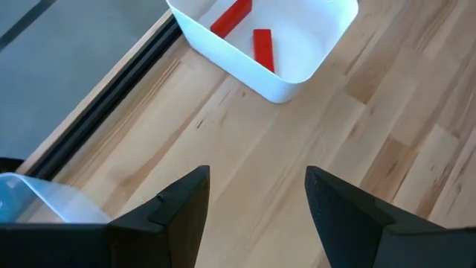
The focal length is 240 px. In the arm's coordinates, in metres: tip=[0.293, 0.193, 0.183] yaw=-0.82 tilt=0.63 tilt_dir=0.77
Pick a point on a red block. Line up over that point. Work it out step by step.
Red block: at (236, 12)
Going straight down, the gripper lands at: (250, 195)
Error right in the picture: about -0.017 m
Error up in the picture: about 0.248 m
Picture right, in the arm's axes = (cos(yaw), sin(yaw)) = (cos(-0.82), sin(-0.82)) = (0.682, -0.731)
Picture up, in the arm's axes = (-sin(yaw), cos(yaw)) = (0.731, 0.682)
Move = error right * picture right + error up * picture up = -0.017 * (0.682, -0.731) + 0.248 * (0.731, 0.682) = (0.170, 0.182) m
New position = tip + move = (0.293, 0.193) + (0.170, 0.182) = (0.463, 0.375) m
Distance to move = sqrt(0.170^2 + 0.182^2) = 0.249 m
Lined up before moving (within 0.02 m)? 0.249 >= 0.02, so no
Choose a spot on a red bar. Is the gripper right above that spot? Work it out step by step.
Red bar: at (262, 33)
Going straight down, the gripper lands at: (250, 195)
Error right in the picture: about 0.019 m
Error up in the picture: about 0.218 m
Picture right, in the arm's axes = (cos(yaw), sin(yaw)) = (cos(-0.82), sin(-0.82)) = (0.682, -0.731)
Picture up, in the arm's axes = (-sin(yaw), cos(yaw)) = (0.731, 0.682)
Move = error right * picture right + error up * picture up = 0.019 * (0.682, -0.731) + 0.218 * (0.731, 0.682) = (0.172, 0.135) m
New position = tip + move = (0.293, 0.193) + (0.172, 0.135) = (0.465, 0.328) m
Distance to move = sqrt(0.172^2 + 0.135^2) = 0.219 m
Lined up (within 0.02 m)? 0.219 >= 0.02, so no
